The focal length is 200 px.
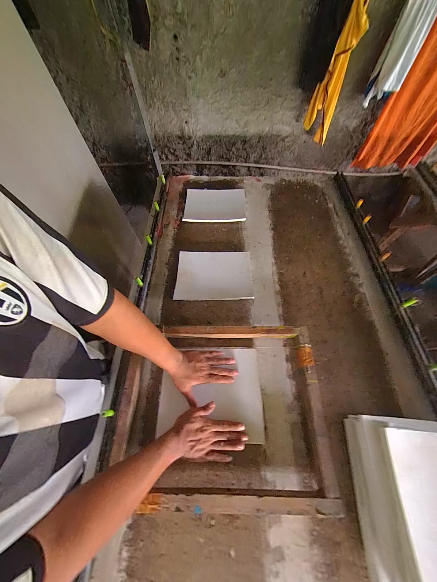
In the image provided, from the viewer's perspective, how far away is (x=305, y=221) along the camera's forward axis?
849mm

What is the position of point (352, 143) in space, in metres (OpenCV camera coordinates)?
(0.921, -1.015, 1.384)

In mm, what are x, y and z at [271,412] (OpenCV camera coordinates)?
(139, 321, 535)

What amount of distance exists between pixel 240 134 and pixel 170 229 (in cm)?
103.9

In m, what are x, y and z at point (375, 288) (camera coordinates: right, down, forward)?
(0.531, -0.008, 0.682)

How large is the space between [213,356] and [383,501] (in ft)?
1.477

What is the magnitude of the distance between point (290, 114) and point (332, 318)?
4.419ft

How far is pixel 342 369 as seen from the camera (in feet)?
1.918

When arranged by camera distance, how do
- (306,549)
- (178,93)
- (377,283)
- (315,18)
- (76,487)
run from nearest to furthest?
1. (76,487)
2. (306,549)
3. (377,283)
4. (315,18)
5. (178,93)

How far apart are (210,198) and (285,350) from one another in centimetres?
71.0

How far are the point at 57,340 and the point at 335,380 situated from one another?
0.651 metres

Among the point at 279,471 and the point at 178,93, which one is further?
the point at 178,93

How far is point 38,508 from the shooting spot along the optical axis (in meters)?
0.253

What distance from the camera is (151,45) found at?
104.4 centimetres

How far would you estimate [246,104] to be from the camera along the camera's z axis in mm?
1209

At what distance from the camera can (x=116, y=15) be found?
3.118ft

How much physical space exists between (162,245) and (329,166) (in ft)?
5.009

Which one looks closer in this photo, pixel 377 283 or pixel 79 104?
pixel 377 283

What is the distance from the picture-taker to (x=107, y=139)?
146.1 cm

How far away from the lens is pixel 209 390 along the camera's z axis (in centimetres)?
55.6

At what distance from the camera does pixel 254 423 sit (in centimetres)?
51.4

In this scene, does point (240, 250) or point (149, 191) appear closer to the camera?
point (240, 250)

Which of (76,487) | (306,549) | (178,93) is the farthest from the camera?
(178,93)
